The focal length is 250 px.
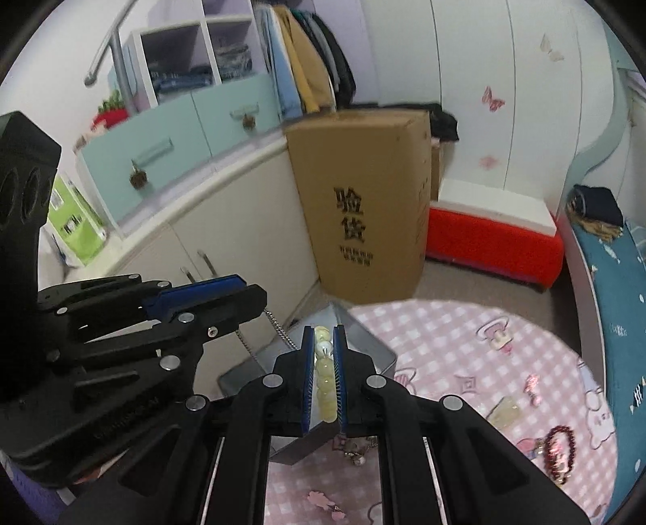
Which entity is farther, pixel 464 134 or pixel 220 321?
pixel 464 134

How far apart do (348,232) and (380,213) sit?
17.0cm

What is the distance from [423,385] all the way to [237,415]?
228 millimetres

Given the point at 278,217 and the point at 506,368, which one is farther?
the point at 278,217

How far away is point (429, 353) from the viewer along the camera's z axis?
0.838ft

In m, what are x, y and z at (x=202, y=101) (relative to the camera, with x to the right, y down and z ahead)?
(-0.379, -0.525, 0.578)

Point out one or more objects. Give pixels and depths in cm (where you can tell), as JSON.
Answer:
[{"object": "cloth", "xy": [444, 339], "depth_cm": 26.3}, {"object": "pale yellow bead bracelet", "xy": [325, 373]}, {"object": "dark red bead bracelet", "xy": [558, 448]}, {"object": "pink earring", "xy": [532, 388]}, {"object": "chain", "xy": [279, 328]}, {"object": "tall cardboard box", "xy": [363, 201], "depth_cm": 81.1}]

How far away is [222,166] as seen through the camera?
74.2cm

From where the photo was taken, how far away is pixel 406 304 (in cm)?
31.2

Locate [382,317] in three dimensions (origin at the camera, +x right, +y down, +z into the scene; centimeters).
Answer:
(7.3, 5.9, 30.6)

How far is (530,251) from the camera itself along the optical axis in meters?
0.879

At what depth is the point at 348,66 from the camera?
0.946 metres

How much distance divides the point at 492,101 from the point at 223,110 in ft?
3.987

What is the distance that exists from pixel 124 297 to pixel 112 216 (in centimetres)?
61.2

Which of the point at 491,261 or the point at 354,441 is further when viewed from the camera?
the point at 491,261

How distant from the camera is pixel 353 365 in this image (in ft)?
0.298

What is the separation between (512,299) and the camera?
1.002 m

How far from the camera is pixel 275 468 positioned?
188 millimetres
